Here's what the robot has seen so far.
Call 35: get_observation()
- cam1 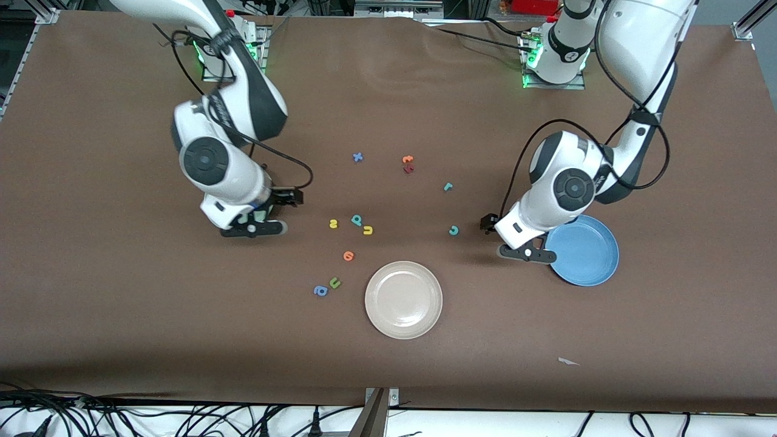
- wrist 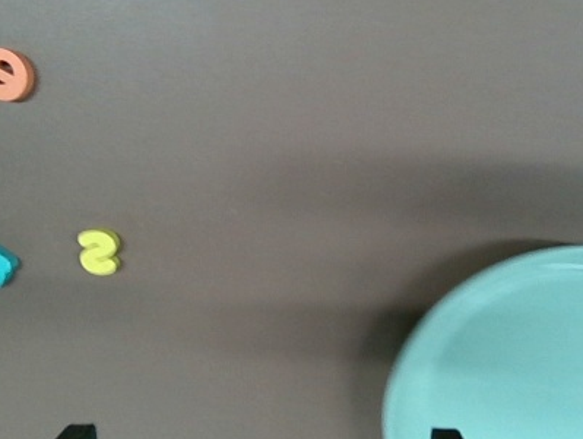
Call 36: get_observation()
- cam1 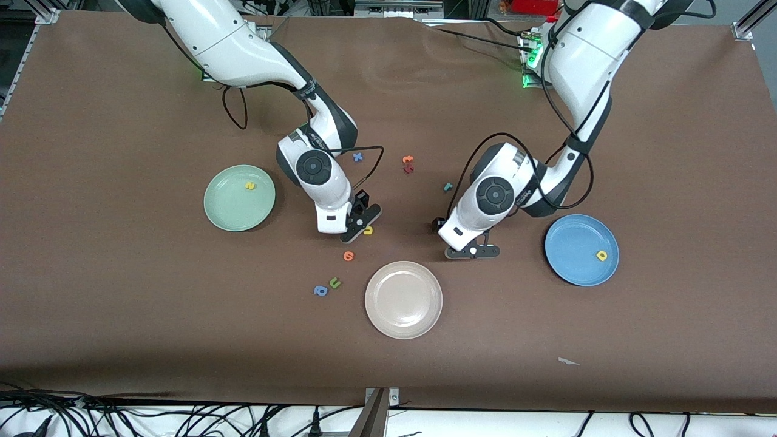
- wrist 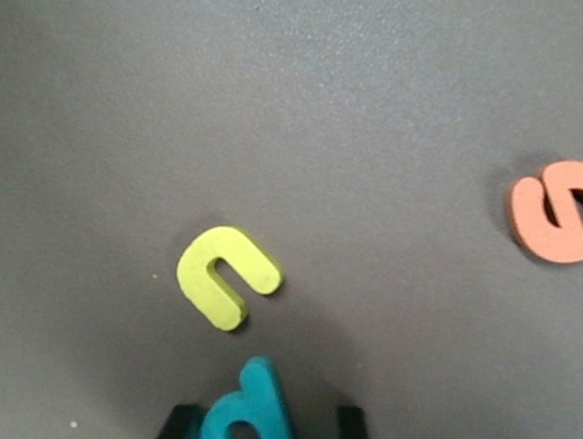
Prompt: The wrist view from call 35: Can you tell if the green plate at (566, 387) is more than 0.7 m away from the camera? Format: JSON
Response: {"estimate": false}

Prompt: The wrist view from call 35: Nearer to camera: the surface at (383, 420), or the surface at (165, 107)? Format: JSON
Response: {"estimate": "surface at (165, 107)"}

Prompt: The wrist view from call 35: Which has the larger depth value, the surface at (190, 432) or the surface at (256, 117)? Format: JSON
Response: {"estimate": "surface at (190, 432)"}

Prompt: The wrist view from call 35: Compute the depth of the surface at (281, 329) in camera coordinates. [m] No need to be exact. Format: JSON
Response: {"estimate_m": 0.33}

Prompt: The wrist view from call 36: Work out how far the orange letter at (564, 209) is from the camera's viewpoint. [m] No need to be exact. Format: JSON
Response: {"estimate_m": 0.14}

